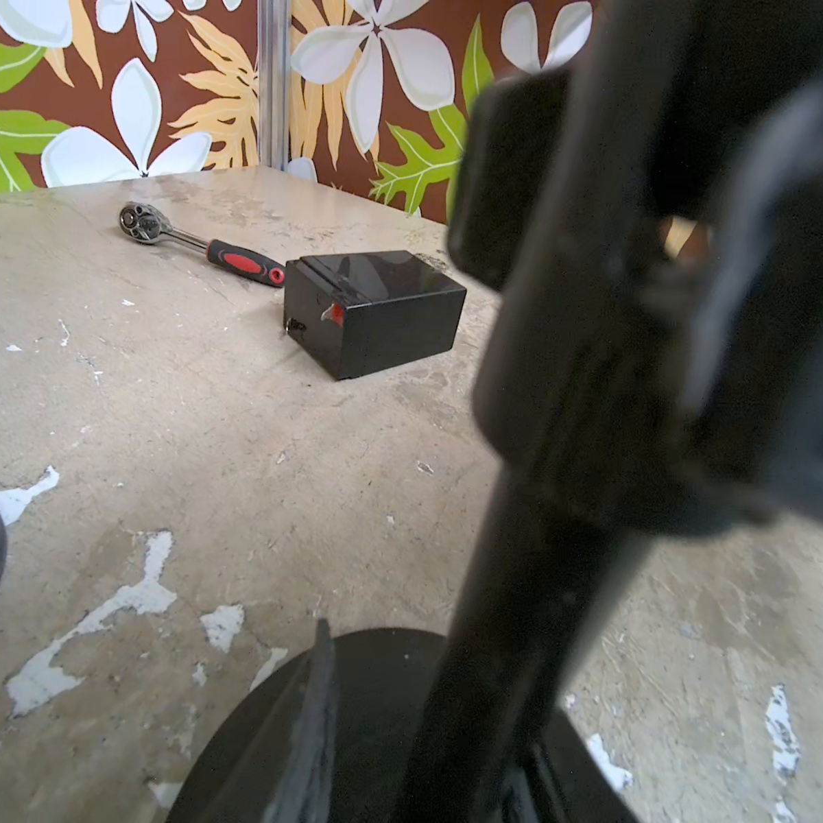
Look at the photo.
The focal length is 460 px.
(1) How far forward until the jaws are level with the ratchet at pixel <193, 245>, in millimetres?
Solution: 320 millimetres
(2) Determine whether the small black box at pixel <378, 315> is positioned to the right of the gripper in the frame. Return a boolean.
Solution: false
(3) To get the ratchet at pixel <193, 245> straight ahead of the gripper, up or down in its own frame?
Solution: up
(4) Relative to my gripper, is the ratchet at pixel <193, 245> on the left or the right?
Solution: left
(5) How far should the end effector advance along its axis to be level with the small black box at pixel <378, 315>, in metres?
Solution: 0.200 metres
